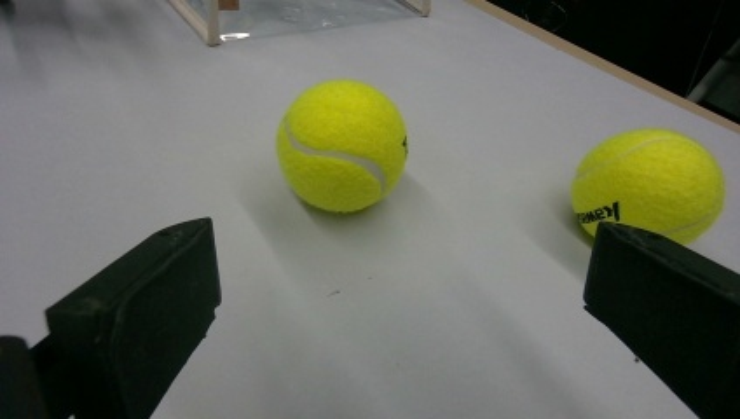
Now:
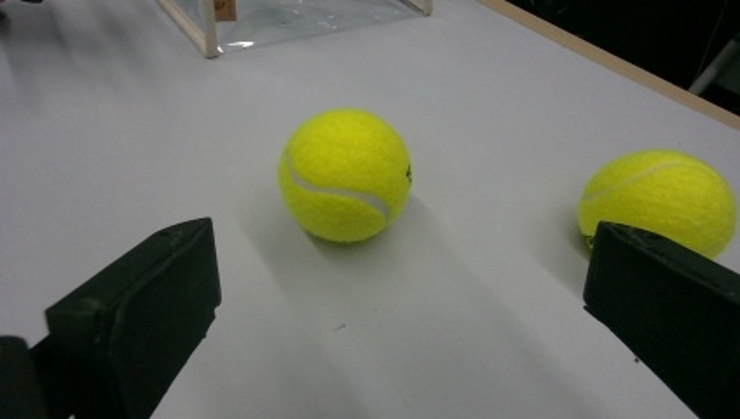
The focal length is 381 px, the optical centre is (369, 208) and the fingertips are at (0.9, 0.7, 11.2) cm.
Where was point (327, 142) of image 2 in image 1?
[325, 106]
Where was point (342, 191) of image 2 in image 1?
[339, 154]
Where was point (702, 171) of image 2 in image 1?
[691, 146]
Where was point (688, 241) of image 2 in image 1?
[678, 213]
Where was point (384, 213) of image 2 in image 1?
[380, 180]
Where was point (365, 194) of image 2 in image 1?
[362, 158]
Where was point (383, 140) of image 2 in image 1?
[380, 107]
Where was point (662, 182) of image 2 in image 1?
[652, 155]
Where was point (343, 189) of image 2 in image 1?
[340, 152]
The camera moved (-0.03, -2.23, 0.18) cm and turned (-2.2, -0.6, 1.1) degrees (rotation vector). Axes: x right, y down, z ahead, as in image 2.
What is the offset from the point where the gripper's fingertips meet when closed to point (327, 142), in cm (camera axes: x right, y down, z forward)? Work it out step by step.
In image 1: (325, 106)
Lens distortion: small
Without the rotation = (325, 106) rotated by (2.2, 0.6, -1.1) degrees = (326, 91)
Parallax in y = 91 − 142 = -51 px
Pixels from centre = 91 − 208 = -117 px
Depth = (focal length × move down − pixels from centre × move ahead) ÷ parallax = (381 × (-2.23) − (-117) × 0.18) ÷ (-51) = (-849.63 − (-21.06)) ÷ (-51) = -828.57 ÷ (-51) = 16.2 cm
Right of the camera = (x − centre x) × depth ÷ focal length = (327 − 369) × 16.2 ÷ 381 = -1.8 cm
Down from the camera = (y − centre y) × depth ÷ focal length = (142 − 208) × 16.2 ÷ 381 = -2.8 cm
Offset = (right, down, depth) − fingertips = (-1.8, -2.8, 16.2) − (0.9, 0.7, 11.2) = (-2.7, -3.5, 5.0) cm
Would the fingertips close on that exact spot? no
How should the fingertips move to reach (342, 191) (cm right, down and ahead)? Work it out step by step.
In image 1: (339, 154)
Lens distortion: small
Without the rotation = (339, 154) rotated by (2.2, 0.6, -1.1) degrees = (342, 140)
Parallax in y = 140 − 191 = -51 px
Pixels from centre = 140 − 208 = -68 px
Depth = (focal length × move down − pixels from centre × move ahead) ÷ parallax = (381 × (-2.23) − (-68) × 0.18) ÷ (-51) = (-849.63 − (-12.24)) ÷ (-51) = -837.39 ÷ (-51) = 16.4 cm
Right of the camera = (x − centre x) × depth ÷ focal length = (342 − 369) × 16.4 ÷ 381 = -1.2 cm
Down from the camera = (y − centre y) × depth ÷ focal length = (191 − 208) × 16.4 ÷ 381 = -0.7 cm
Offset = (right, down, depth) − fingertips = (-1.2, -0.7, 16.4) − (0.9, 0.7, 11.2) = (-2.1, -1.4, 5.2) cm
Would the fingertips close on that exact spot? no
